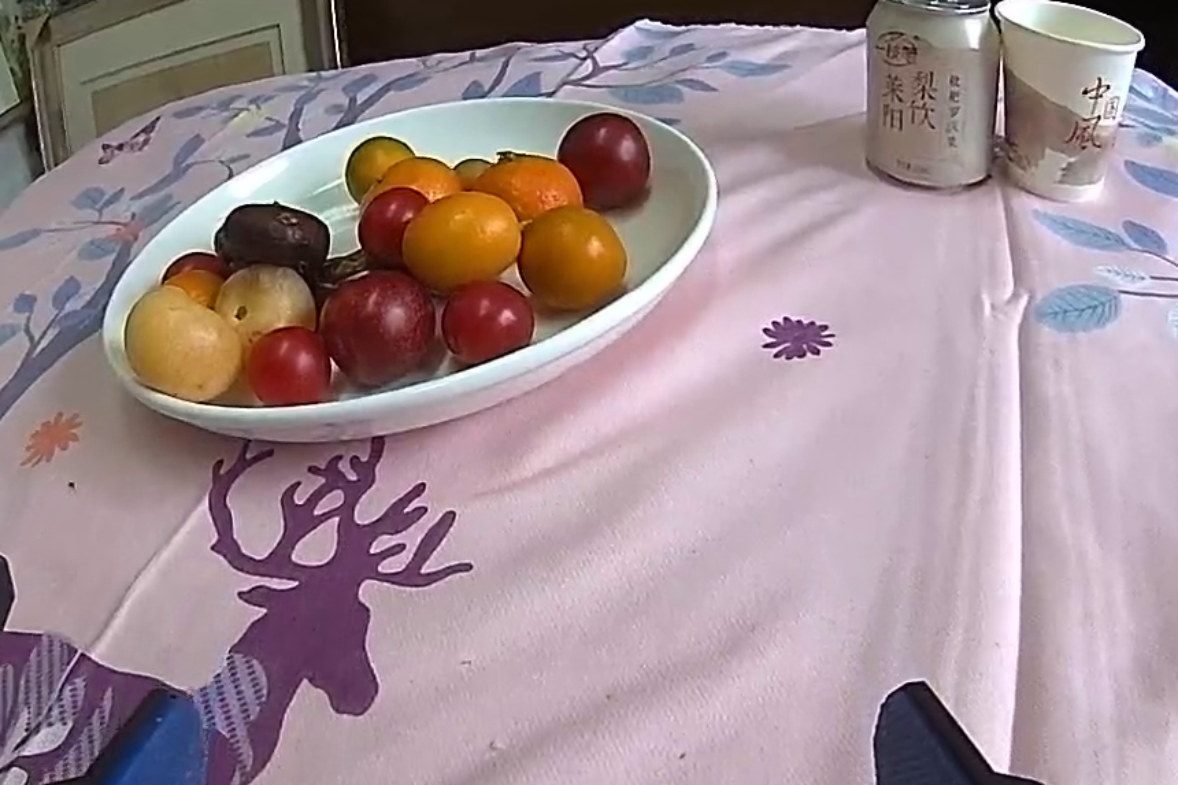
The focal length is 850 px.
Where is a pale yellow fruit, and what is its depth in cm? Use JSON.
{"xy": [182, 350], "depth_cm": 25.4}
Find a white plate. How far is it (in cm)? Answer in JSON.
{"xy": [426, 406], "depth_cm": 24.4}
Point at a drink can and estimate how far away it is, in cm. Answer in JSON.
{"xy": [929, 40], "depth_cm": 30.5}
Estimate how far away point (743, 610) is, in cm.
20.9
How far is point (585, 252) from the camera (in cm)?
28.4
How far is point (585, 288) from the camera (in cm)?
29.0
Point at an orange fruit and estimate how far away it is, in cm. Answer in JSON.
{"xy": [465, 239], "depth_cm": 27.4}
